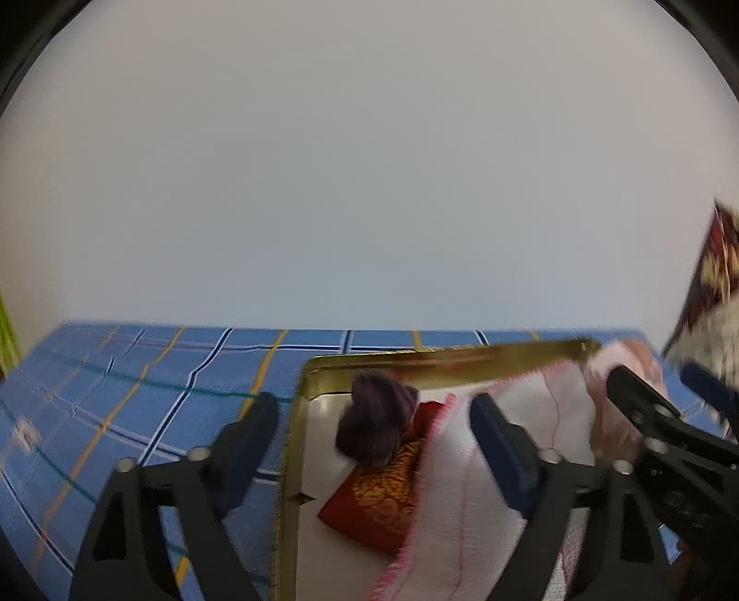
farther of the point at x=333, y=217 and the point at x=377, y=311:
the point at x=377, y=311
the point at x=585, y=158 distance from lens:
7.6 in
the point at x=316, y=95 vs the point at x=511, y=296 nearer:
the point at x=316, y=95
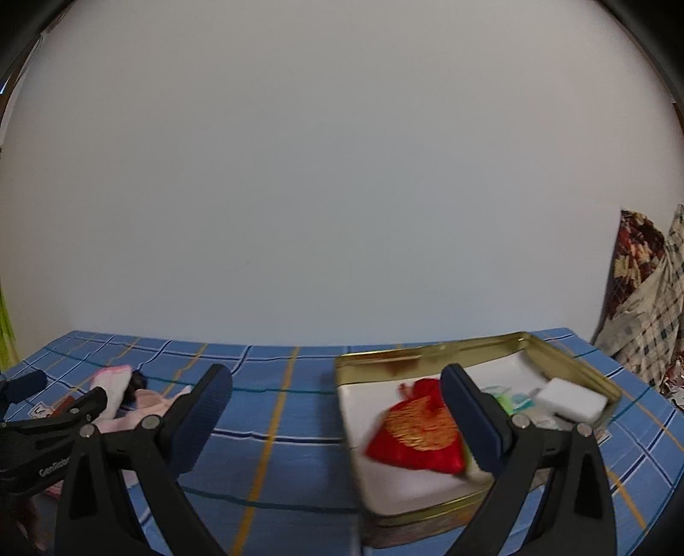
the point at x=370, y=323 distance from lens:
16.1 in
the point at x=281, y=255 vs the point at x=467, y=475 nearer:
the point at x=467, y=475
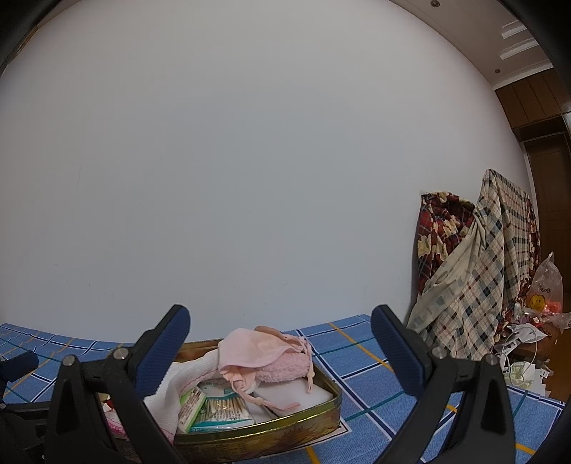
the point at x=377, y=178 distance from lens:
20.5 in
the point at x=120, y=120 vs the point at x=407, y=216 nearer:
the point at x=120, y=120
